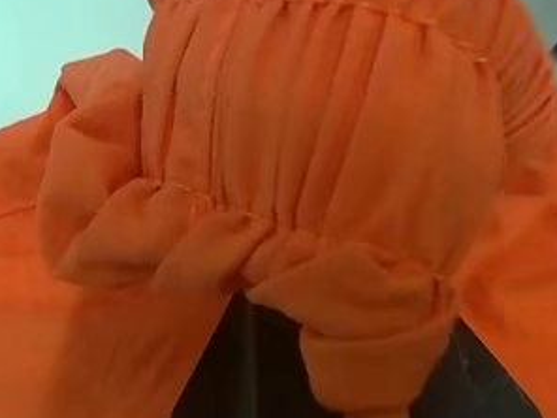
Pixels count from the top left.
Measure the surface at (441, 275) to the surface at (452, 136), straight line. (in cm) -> 1.2 centimetres
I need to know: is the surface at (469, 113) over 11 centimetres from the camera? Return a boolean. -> false
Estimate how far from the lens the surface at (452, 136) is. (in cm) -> 6.4 centimetres
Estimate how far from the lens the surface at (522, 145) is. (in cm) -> 7.4 centimetres
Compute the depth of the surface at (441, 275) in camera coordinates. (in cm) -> 6.4 centimetres
